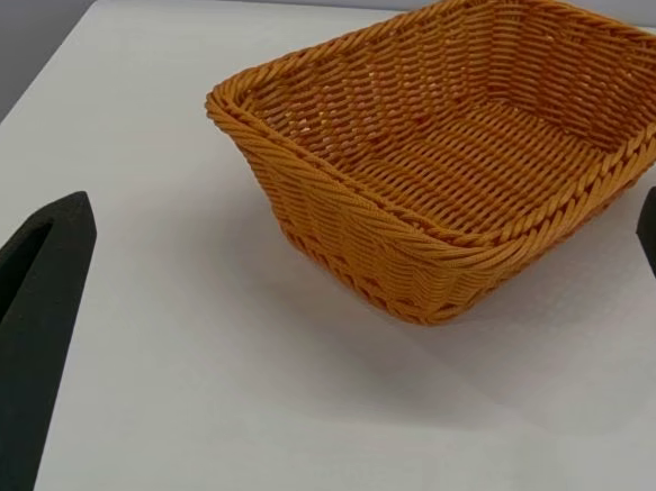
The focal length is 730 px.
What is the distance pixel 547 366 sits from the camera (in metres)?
0.37

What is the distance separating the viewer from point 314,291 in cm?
40.4

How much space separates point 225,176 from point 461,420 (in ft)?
0.76

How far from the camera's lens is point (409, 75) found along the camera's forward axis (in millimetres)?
512

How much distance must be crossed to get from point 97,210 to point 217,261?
0.09 metres

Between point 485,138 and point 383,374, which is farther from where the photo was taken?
point 485,138

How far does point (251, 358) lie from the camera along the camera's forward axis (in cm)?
36.4

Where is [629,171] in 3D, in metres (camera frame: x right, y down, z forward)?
(0.150, -0.037, 0.362)

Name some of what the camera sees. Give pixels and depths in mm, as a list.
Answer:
- orange-tan basket [472, 145]: 533 mm

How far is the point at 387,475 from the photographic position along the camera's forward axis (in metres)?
0.32

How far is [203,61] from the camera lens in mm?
611

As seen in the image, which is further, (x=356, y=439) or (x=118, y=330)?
(x=118, y=330)

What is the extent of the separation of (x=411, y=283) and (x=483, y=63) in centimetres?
28.6

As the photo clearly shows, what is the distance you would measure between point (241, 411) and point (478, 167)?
261 mm

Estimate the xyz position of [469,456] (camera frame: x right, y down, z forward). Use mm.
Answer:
(64, 96, 328)

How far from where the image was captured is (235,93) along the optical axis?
0.40 m

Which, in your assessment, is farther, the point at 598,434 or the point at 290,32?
the point at 290,32

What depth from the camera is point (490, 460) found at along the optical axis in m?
0.33
